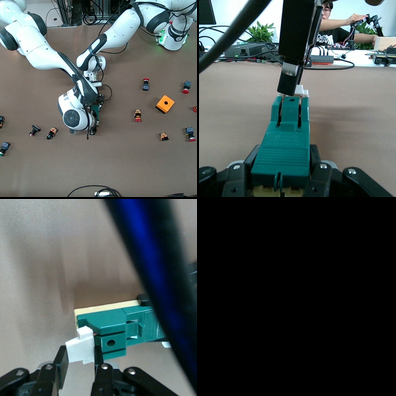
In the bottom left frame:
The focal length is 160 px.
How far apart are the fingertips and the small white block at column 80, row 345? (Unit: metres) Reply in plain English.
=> From the end effector fingertips to the small white block at column 80, row 345 it is 0.021m.
